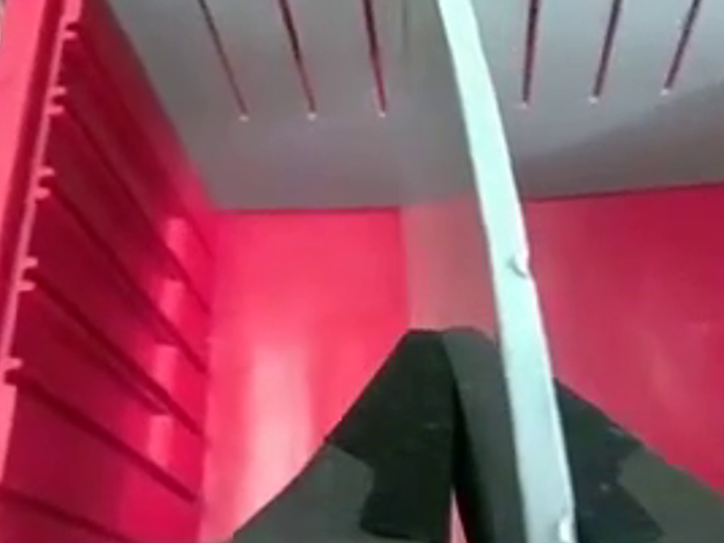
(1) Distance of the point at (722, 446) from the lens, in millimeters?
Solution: 284
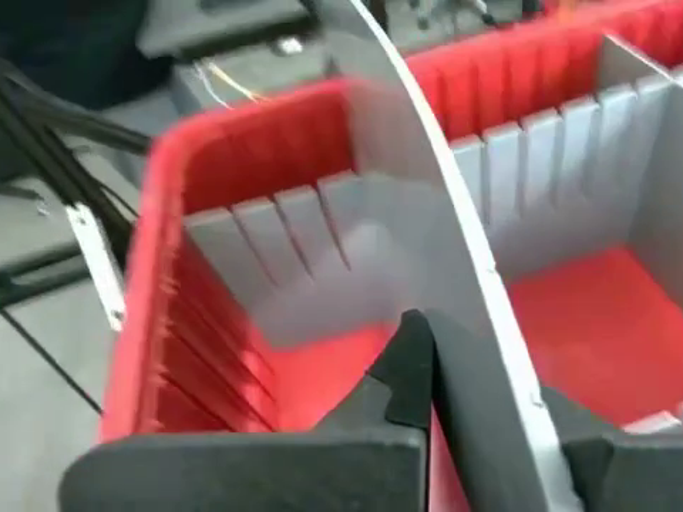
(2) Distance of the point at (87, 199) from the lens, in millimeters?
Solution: 547
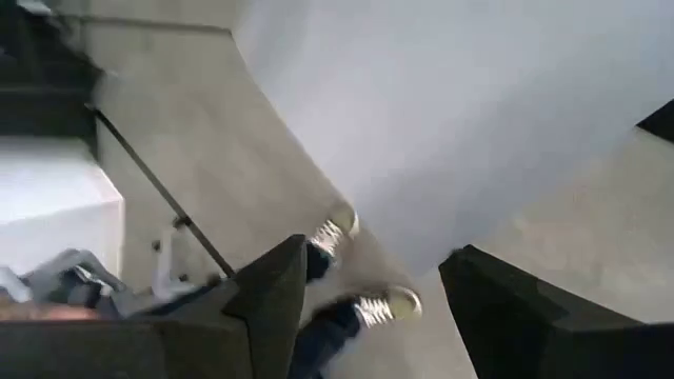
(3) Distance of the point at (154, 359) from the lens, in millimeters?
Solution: 37
